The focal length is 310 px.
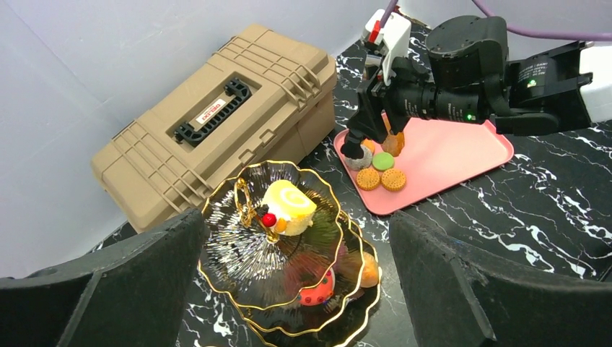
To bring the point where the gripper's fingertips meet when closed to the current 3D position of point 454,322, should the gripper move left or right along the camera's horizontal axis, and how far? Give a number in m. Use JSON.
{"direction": "right", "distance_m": 0.046}

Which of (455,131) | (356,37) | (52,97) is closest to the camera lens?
(52,97)

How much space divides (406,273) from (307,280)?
207 millimetres

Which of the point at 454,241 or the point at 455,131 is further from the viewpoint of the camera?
the point at 455,131

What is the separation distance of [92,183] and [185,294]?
651 mm

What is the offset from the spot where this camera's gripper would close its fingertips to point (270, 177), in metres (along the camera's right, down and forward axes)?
(-0.033, -0.017, 0.231)

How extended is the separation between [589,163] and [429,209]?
11.65 inches

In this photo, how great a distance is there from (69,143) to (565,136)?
0.95 meters

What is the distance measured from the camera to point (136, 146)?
52.8 centimetres

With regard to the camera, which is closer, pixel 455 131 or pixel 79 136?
pixel 79 136

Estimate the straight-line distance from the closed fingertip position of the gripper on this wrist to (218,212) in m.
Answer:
0.24

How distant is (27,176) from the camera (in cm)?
56.4

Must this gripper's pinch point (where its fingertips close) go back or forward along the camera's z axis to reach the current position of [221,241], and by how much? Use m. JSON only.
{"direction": "forward", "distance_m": 0.203}

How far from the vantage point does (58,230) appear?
654 millimetres

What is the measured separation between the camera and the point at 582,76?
0.909 ft

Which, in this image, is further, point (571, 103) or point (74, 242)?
point (74, 242)

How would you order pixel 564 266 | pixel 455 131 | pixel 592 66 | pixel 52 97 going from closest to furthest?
pixel 592 66 < pixel 564 266 < pixel 52 97 < pixel 455 131

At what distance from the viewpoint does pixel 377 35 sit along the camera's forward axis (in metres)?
0.35

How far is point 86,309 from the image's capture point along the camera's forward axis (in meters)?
0.07

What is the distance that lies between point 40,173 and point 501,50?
0.74m

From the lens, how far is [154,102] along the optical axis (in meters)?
0.64

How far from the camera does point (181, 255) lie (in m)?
0.12

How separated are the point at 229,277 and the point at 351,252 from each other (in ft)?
0.58

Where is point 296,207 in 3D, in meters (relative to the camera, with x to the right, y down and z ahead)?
(-0.004, 0.032, 0.334)

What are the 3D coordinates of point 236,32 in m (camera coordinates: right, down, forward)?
(-0.137, -0.308, 0.667)

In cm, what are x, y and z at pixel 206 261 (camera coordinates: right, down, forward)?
(-10.4, 9.4, 34.4)

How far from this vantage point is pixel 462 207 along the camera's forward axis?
57.0 cm
